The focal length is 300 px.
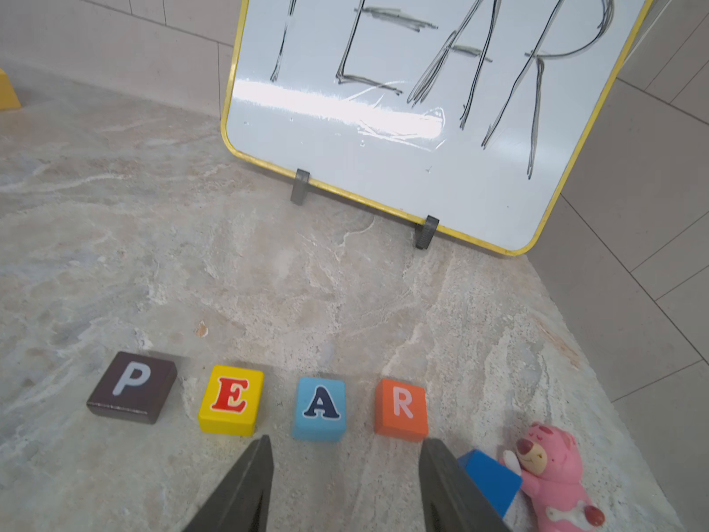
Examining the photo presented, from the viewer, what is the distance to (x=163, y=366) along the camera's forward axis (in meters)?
0.17

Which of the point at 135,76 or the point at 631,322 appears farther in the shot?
the point at 135,76

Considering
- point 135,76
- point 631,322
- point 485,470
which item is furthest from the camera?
point 135,76

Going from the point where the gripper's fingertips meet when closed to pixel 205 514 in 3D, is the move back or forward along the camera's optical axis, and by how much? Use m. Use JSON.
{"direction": "back", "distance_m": 0.033}

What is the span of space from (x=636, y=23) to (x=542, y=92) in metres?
0.09

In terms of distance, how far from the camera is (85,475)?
0.444 feet

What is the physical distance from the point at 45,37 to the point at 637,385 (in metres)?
0.77

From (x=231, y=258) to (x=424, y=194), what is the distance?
0.20m

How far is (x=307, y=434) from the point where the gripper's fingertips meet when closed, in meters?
0.09

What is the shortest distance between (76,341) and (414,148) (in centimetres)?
31.1

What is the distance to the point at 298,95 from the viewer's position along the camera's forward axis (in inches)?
11.83

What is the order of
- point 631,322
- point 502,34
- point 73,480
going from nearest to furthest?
point 73,480 < point 502,34 < point 631,322

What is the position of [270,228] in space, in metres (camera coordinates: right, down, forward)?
(-0.083, -0.033, 0.289)

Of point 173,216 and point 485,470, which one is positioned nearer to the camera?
point 485,470

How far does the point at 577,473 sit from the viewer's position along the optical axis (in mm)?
174

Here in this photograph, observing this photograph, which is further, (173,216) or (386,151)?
(386,151)

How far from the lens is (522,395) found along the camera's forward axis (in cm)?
24.0

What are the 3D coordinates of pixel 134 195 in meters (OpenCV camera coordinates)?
(-0.201, -0.059, 0.268)

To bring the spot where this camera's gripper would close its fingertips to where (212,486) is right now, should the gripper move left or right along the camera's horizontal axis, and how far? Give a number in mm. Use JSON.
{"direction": "left", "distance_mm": 71}

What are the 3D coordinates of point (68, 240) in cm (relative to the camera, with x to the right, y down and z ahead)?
(-21.7, -1.8, 21.9)

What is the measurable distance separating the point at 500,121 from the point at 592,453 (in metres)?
0.28

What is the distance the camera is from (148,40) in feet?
1.24

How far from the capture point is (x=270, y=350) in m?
0.21

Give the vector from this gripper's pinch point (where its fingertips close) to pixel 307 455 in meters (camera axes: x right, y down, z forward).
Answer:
(-0.025, 0.048, 0.076)

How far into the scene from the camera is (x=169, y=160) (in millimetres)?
315

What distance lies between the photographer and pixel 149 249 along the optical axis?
234mm

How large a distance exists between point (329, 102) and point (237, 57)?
94 mm
